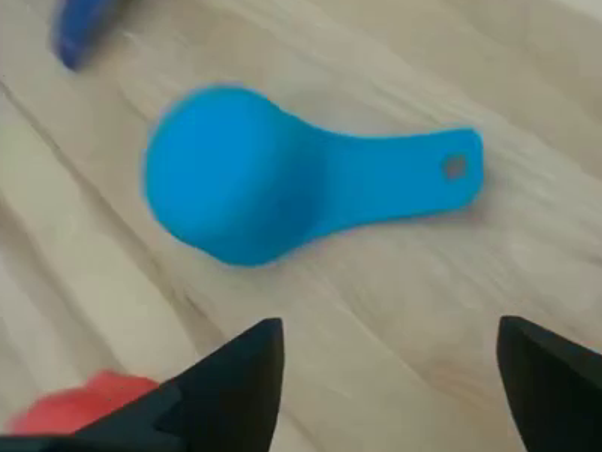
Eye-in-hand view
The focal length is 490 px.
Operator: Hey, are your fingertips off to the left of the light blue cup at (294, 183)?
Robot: No
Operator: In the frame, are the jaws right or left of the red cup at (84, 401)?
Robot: right
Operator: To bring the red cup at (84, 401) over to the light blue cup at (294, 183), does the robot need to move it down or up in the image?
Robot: up
